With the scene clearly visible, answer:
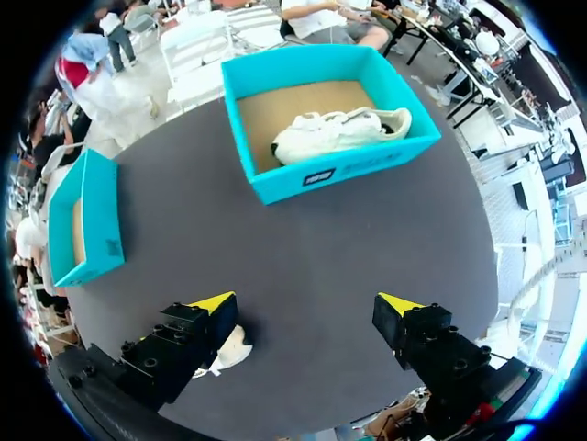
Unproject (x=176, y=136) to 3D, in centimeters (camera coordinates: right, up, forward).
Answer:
(-33.3, 22.9, 37.2)

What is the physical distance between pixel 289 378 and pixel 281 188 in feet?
1.331

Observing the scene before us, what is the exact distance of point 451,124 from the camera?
57.82 inches

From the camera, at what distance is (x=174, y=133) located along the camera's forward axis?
0.372 m

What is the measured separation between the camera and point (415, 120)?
333 mm

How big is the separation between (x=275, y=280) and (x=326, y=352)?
7.77 inches

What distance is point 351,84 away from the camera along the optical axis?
43.5 centimetres

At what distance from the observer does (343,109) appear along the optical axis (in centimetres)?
42.0

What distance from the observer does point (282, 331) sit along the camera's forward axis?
0.351 metres

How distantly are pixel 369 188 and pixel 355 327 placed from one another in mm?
304

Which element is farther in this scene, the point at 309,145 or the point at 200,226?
the point at 200,226

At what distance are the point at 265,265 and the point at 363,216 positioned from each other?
0.738 ft

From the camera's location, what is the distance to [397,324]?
0.080 m

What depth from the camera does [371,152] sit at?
0.913ft

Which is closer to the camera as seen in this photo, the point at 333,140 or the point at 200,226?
the point at 333,140

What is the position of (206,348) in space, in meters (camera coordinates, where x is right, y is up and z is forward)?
(-0.043, -0.053, 0.063)

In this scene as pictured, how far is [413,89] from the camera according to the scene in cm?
48.2

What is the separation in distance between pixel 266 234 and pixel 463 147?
225.5 cm

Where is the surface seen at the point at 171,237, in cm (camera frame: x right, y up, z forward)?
(-29.5, -2.5, 34.7)

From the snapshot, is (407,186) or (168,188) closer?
(168,188)

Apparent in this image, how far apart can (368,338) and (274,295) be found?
0.761 ft
